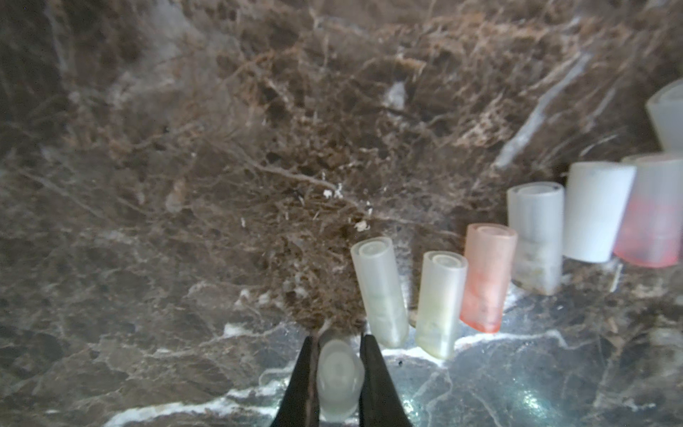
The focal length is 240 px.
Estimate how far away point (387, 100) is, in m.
0.08
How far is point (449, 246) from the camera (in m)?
0.10
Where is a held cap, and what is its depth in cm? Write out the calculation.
Location: (338, 381)
Edges: (317, 378), (363, 382)
Apparent size = √((363 − 317)² + (382 − 378)²) = 46 px
Real size ≈ 1.3 cm
Distance from the camera = focal length × real size / apparent size = 240 × 1.3 / 46 = 6.8 cm
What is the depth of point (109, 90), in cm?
7.6
